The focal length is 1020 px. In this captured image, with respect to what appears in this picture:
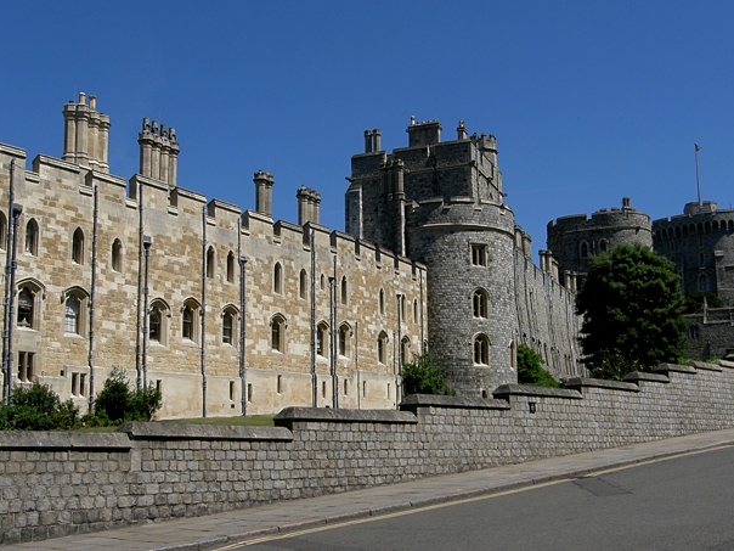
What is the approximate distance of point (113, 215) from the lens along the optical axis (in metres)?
34.9

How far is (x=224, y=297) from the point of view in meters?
39.3

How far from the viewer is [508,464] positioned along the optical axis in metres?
20.0

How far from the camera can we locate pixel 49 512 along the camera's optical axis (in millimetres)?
12349

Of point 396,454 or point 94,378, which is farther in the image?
point 94,378

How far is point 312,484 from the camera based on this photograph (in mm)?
15937

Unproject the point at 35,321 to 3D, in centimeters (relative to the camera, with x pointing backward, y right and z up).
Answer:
(-3166, -1012, -141)

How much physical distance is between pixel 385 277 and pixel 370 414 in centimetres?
3160

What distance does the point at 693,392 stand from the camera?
27.1 meters

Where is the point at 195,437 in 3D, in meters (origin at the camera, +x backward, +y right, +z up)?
(-14.22, -2.38, -2.24)

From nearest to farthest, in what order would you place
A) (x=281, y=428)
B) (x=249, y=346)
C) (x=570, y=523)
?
(x=570, y=523) < (x=281, y=428) < (x=249, y=346)

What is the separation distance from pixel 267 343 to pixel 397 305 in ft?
31.5

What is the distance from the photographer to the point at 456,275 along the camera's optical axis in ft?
166

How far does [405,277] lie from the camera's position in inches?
1954

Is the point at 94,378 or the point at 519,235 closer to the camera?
the point at 94,378

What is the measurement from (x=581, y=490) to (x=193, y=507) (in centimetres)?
571

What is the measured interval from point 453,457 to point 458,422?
0.67 m

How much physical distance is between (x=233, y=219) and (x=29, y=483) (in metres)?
28.5

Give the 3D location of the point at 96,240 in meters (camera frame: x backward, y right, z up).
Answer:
(-33.97, -8.89, 1.16)

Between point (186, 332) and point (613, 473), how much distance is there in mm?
22975

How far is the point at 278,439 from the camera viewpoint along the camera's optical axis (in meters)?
15.5

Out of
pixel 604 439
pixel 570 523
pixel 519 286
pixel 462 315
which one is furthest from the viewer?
pixel 519 286

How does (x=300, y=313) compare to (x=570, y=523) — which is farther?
(x=300, y=313)
